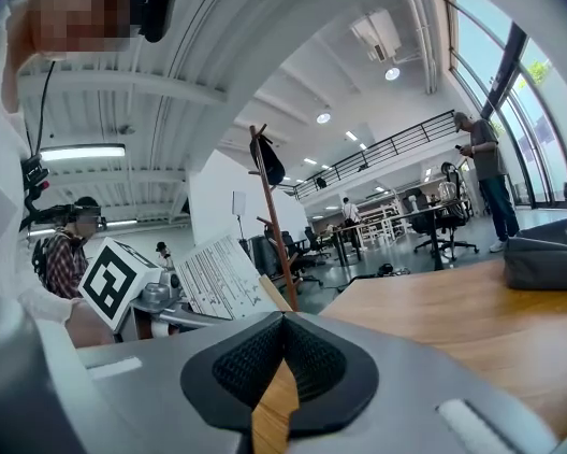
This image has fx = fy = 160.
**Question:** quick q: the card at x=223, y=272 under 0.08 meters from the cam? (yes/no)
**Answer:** No

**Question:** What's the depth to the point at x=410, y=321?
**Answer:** About 0.33 meters

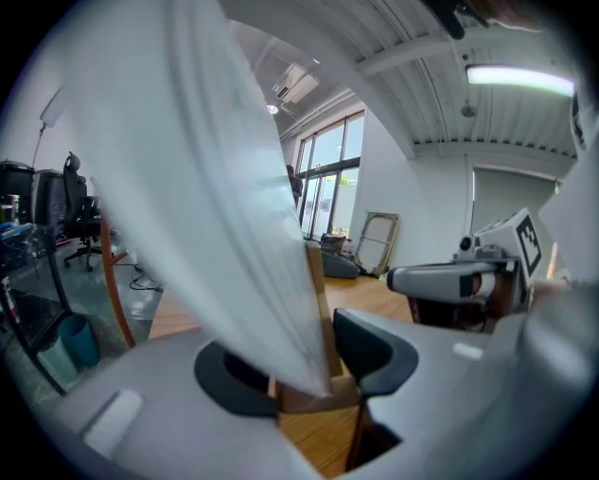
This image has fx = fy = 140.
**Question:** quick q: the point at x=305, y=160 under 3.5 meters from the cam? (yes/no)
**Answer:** No

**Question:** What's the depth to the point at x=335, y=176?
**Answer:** About 4.21 meters

